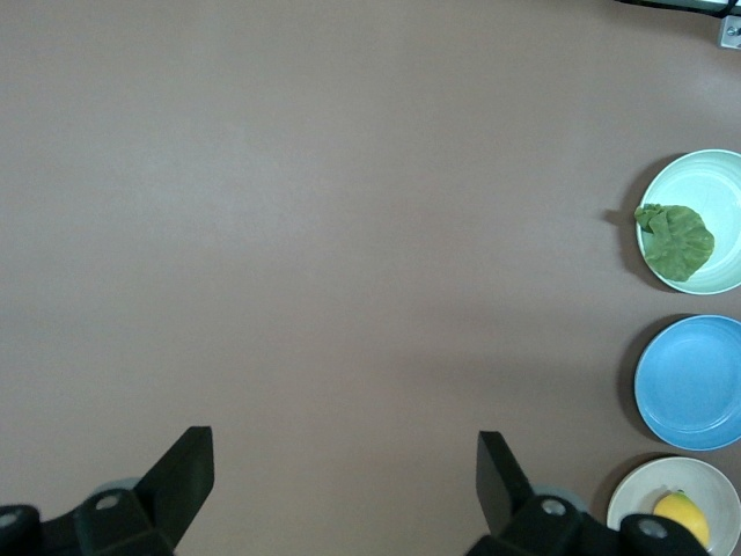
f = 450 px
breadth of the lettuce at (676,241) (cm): 9
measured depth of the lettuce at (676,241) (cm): 62
